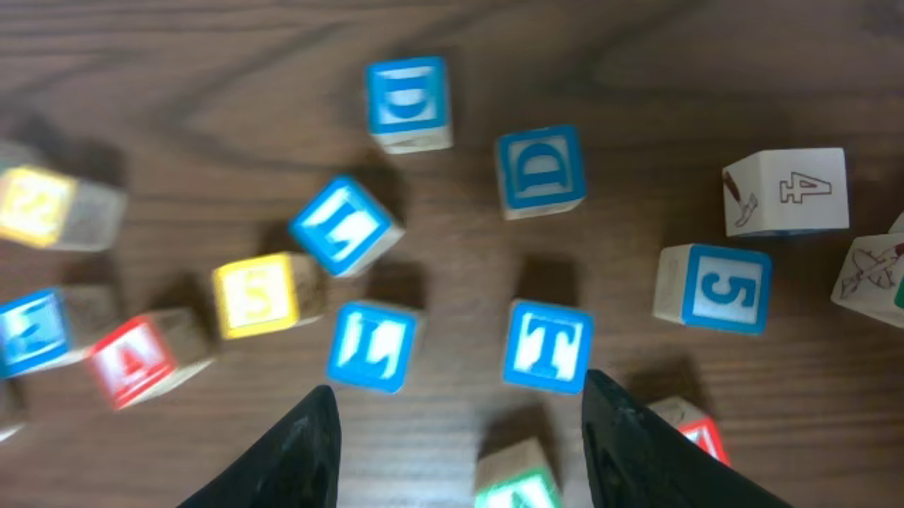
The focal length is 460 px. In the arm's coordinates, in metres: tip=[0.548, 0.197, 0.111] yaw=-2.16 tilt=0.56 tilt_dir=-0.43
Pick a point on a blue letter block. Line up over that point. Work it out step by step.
Blue letter block: pixel (343, 227)
Spot straight below the gripper: (471, 359)
Gap right in the image ≈ -0.049 m
Gap up in the image ≈ 0.054 m
Image right, in the arm's axes = (cos(yaw), sin(yaw)) = (cos(-2.16), sin(-2.16)) = (-0.556, -0.831)
Image up, in the arm's axes = (-sin(yaw), cos(yaw)) = (0.831, -0.556)
Move = gap right × image right + gap up × image up = -0.049 × (-0.556, -0.831) + 0.054 × (0.831, -0.556) = (0.072, 0.011) m
Goal = tip + move = (0.548, 0.197) + (0.072, 0.011) = (0.620, 0.208) m
Length of the move = √(0.072² + 0.011²) = 0.073 m
Lined up before moving (within 0.02 m)? 0.073 ≥ 0.02, so no
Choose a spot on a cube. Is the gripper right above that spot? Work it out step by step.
Cube: pixel (714, 280)
Spot straight below the gripper: (471, 359)
Gap right in the image ≈ 0.090 m
Gap up in the image ≈ 0.034 m
Image right, in the arm's axes = (cos(yaw), sin(yaw)) = (cos(-2.16), sin(-2.16)) = (-0.556, -0.831)
Image up, in the arm's axes = (-sin(yaw), cos(yaw)) = (0.831, -0.556)
Move = gap right × image right + gap up × image up = 0.090 × (-0.556, -0.831) + 0.034 × (0.831, -0.556) = (-0.022, -0.094) m
Goal = tip + move = (0.548, 0.197) + (-0.022, -0.094) = (0.526, 0.103) m
Length of the move = √((-0.022)² + (-0.094)²) = 0.097 m
Lined up (within 0.02 m)? 0.097 ≥ 0.02, so no
